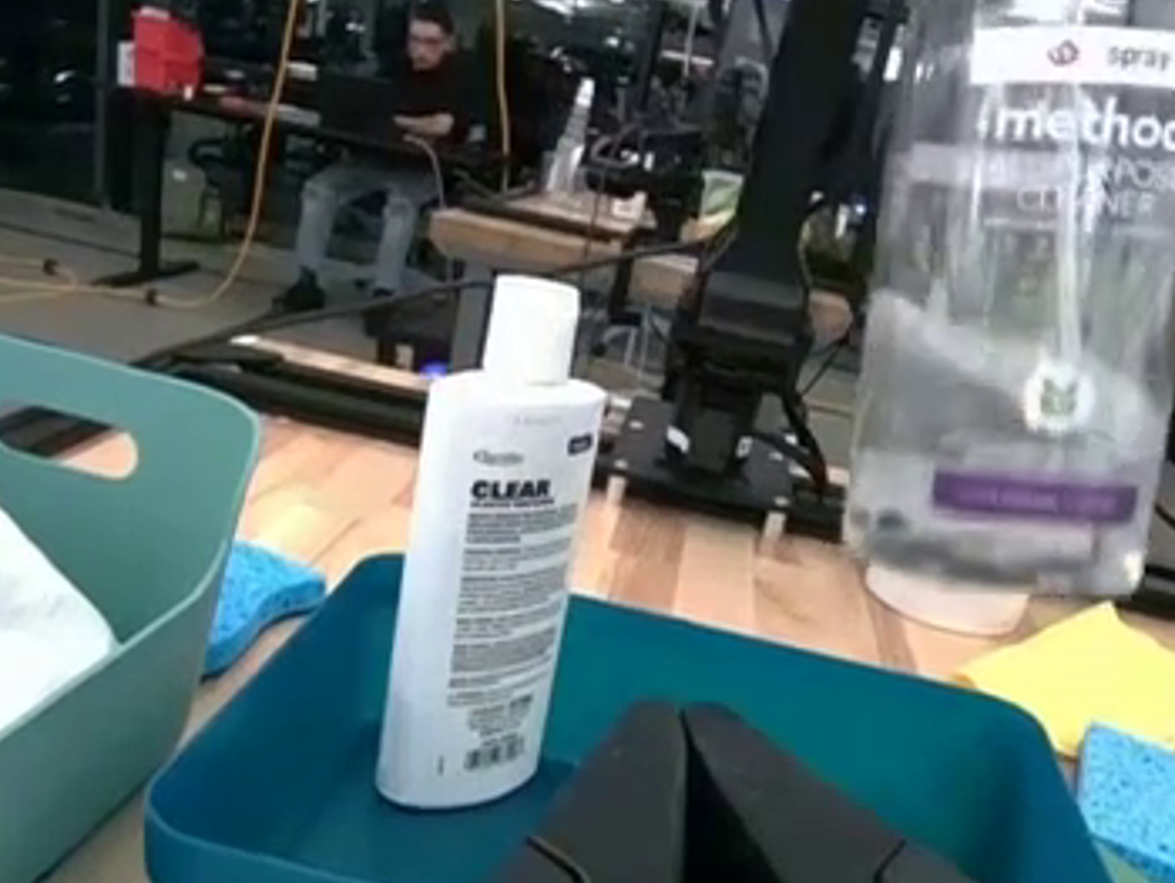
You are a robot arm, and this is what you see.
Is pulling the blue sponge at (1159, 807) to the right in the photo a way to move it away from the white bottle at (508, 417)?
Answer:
Yes.
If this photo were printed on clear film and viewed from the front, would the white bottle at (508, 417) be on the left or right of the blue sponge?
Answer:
Left.
